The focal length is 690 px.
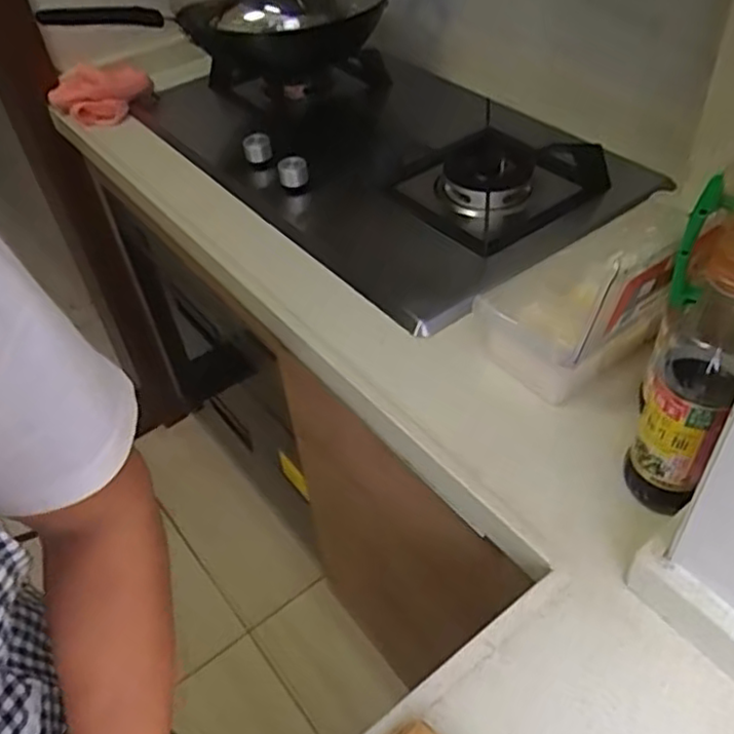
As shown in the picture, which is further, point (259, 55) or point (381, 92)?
point (381, 92)

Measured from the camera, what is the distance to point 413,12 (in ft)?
4.003

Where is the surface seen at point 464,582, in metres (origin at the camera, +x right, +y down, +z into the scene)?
(0.103, 0.228, 0.734)

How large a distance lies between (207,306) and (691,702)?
834 mm

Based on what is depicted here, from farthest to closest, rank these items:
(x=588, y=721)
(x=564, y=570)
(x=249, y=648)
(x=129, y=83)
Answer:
(x=249, y=648), (x=129, y=83), (x=564, y=570), (x=588, y=721)

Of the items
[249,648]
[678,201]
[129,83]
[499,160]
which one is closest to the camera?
[678,201]

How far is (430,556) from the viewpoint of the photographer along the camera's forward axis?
2.576 feet

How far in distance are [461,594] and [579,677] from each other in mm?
297

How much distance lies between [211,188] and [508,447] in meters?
0.577

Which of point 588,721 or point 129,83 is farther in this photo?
point 129,83

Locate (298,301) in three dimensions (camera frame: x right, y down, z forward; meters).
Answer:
(-0.076, -0.073, 0.772)

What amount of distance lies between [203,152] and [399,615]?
2.409ft

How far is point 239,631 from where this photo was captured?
140.1cm

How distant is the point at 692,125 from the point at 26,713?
94.2cm

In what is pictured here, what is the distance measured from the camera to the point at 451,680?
0.473m

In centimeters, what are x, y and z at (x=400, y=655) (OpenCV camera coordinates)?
(5.4, 45.6, 110.1)

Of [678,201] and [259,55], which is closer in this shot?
[678,201]

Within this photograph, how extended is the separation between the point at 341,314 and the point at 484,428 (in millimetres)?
218

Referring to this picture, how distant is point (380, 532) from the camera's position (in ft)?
2.914

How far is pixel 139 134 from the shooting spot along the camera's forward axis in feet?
3.550

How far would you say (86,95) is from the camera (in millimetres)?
1105

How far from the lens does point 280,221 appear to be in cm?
87.5

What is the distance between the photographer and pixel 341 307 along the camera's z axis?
76.7 centimetres
